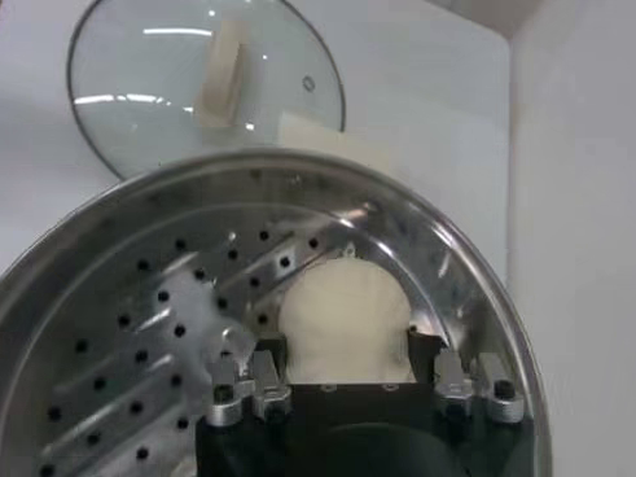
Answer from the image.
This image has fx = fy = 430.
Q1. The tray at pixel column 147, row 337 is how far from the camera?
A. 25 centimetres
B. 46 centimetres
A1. A. 25 centimetres

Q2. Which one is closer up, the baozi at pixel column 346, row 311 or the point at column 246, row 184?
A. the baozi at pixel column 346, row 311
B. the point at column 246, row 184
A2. A. the baozi at pixel column 346, row 311

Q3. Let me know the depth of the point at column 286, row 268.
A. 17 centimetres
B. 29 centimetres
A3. B. 29 centimetres

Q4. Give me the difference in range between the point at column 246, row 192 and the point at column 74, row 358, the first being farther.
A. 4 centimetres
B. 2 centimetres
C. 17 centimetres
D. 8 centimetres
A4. A. 4 centimetres

